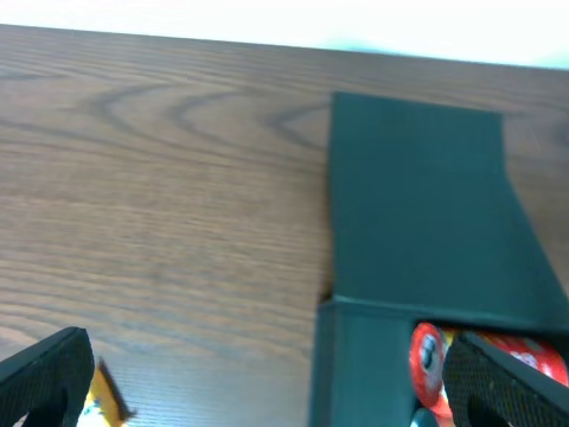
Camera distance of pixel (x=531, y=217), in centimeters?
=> 42.6 centimeters
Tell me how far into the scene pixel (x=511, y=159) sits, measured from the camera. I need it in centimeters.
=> 44.3 centimeters
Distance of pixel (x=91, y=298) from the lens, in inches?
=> 14.2 inches
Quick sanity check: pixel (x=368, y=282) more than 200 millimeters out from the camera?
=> Yes
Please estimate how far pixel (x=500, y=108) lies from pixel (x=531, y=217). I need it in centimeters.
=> 13.3 centimeters
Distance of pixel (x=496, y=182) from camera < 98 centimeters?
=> Yes
